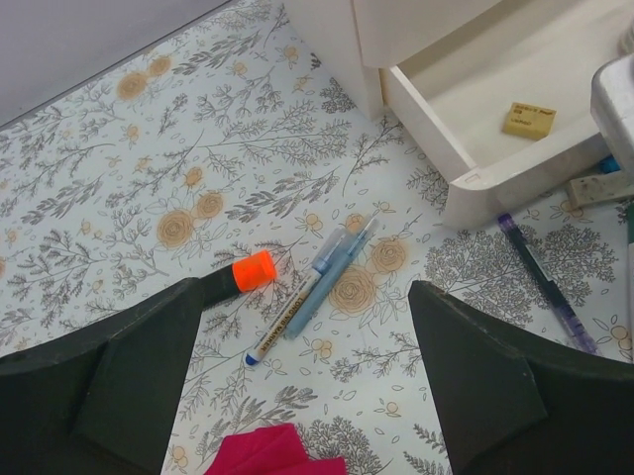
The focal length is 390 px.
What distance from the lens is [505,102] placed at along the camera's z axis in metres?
0.324

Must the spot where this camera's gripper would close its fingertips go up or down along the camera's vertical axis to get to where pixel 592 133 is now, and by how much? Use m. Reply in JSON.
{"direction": "up", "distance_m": 0.083}

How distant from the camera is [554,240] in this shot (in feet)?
0.948

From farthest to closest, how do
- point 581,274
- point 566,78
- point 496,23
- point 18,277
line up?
point 18,277 → point 496,23 → point 566,78 → point 581,274

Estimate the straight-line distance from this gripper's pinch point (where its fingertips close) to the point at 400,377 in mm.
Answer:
175

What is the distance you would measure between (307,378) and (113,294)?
207 mm

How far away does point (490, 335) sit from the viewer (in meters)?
0.089

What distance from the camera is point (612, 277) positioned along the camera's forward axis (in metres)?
0.272

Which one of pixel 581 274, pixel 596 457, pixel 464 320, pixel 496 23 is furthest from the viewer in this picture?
pixel 496 23

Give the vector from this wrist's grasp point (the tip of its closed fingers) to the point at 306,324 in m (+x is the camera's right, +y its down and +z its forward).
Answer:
(-0.001, 0.049, 0.165)

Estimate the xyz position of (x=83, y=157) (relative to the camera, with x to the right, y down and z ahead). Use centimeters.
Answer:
(-25.6, -9.4, 43.7)

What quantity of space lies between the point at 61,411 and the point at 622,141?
0.552 feet

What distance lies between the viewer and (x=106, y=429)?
8.1 cm

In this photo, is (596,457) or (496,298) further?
(496,298)

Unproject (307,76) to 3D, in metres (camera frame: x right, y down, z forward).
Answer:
(-0.002, -0.167, 0.393)

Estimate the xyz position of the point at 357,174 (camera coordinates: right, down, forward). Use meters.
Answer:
(0.043, -0.059, 0.346)

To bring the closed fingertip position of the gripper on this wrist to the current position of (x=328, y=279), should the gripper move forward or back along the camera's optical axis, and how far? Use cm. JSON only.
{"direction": "forward", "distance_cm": 16.3}

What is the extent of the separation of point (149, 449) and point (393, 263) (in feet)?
0.792

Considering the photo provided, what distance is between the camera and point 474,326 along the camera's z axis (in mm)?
96

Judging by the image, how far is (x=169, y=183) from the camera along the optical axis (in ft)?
1.295

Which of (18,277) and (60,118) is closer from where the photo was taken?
(18,277)

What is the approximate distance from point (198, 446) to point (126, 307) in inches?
5.64

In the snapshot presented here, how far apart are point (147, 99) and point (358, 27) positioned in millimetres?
287

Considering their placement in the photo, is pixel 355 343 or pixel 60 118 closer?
pixel 355 343

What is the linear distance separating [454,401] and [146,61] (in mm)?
496

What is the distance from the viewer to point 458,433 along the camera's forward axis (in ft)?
0.339

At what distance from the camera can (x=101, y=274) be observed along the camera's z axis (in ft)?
1.253
